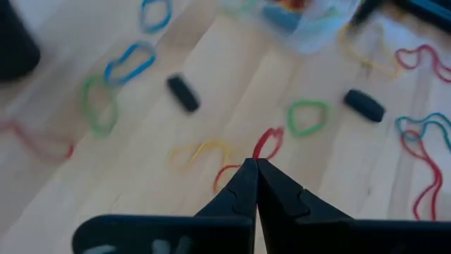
Q: Give an estimate of the overall length of the small black block at (359,101). Reply in plain English.
A: Best guess, 58 mm.
Q: I'm curious how wide the small black block at (359,101) is. Reply in plain English.
A: The small black block at (359,101): about 26 mm.
Q: What's farther from the viewpoint: the small black block at (359,101) or the black plant pot at (19,50)? Reply in plain English.
A: The small black block is further away.
Q: In three-dimensional space, how far apart are the black plant pot at (19,50) and the small black block at (359,101)? Reply in plain English.
A: 425 mm or so.
